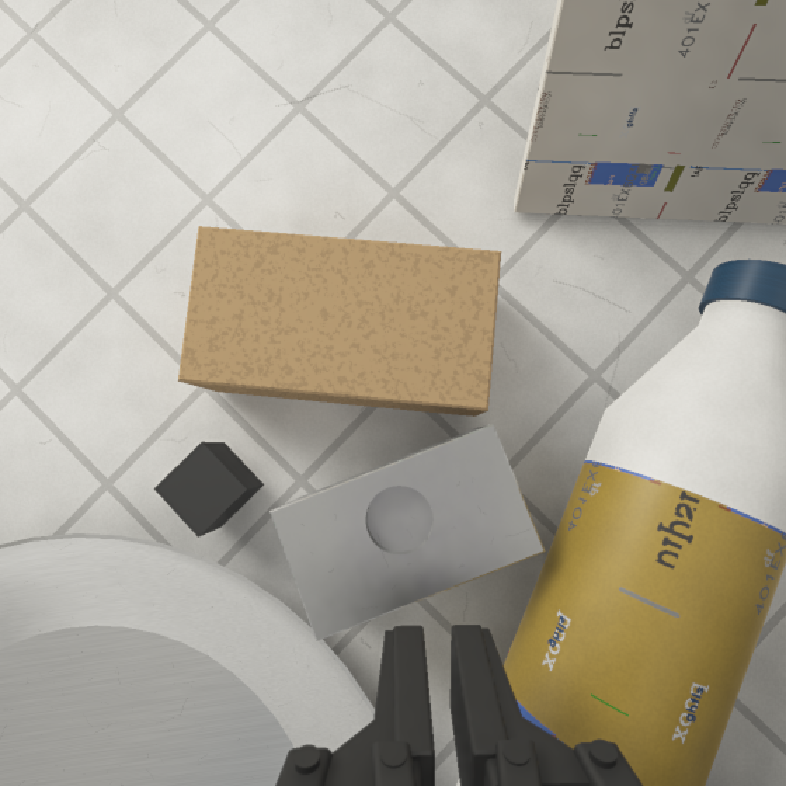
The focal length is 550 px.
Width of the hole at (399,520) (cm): 2.0
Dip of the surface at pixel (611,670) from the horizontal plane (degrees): 26
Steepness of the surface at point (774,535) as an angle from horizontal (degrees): 26
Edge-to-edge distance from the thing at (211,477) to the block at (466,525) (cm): 1.4
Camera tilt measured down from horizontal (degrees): 84
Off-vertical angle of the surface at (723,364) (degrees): 51
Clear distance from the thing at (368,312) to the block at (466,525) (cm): 0.4
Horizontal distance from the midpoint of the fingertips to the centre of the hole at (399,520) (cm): 3.3
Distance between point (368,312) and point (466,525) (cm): 7.2
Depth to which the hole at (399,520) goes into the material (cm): 0.5
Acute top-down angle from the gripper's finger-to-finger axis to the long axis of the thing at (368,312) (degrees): 7
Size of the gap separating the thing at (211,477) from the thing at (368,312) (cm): 1.9
